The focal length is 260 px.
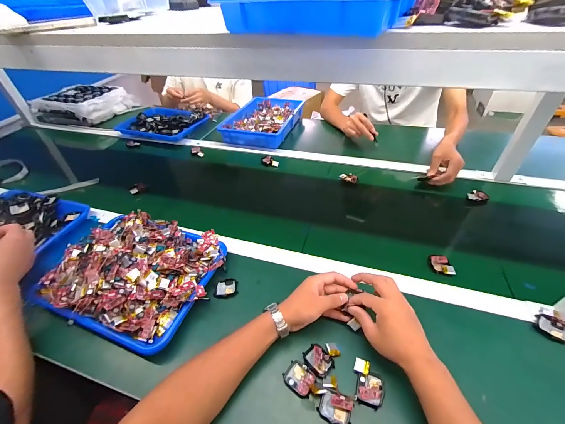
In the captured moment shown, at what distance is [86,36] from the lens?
463mm

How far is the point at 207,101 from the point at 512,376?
124.4 cm

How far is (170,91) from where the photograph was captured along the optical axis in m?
1.094

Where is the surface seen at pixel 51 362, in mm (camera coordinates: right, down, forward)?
(-405, 263, 459)

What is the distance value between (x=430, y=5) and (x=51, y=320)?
0.774 m

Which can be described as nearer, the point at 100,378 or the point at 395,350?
the point at 395,350

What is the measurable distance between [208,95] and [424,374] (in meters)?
1.179

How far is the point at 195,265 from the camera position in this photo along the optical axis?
528mm

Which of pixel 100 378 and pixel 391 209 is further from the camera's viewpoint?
pixel 391 209

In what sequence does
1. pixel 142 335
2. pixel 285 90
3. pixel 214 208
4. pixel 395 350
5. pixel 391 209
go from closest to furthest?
pixel 395 350 → pixel 142 335 → pixel 214 208 → pixel 391 209 → pixel 285 90

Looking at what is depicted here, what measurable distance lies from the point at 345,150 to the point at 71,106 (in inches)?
44.01

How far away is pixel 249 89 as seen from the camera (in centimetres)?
123.0

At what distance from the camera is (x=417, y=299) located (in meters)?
0.528

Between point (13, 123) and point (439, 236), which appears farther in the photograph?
point (13, 123)

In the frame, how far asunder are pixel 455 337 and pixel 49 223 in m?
0.956

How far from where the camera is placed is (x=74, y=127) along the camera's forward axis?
1216mm

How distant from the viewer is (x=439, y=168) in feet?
2.428

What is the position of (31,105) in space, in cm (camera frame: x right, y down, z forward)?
(-109.4, -46.2, 114.3)

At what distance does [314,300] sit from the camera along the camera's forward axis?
43.5 cm

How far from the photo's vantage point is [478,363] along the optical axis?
44.9 cm

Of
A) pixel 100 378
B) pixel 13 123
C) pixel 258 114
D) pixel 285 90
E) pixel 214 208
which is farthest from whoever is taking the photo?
pixel 285 90

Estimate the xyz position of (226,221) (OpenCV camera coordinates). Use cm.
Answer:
(-15.9, 2.6, 74.7)

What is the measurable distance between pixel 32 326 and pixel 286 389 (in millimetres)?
477
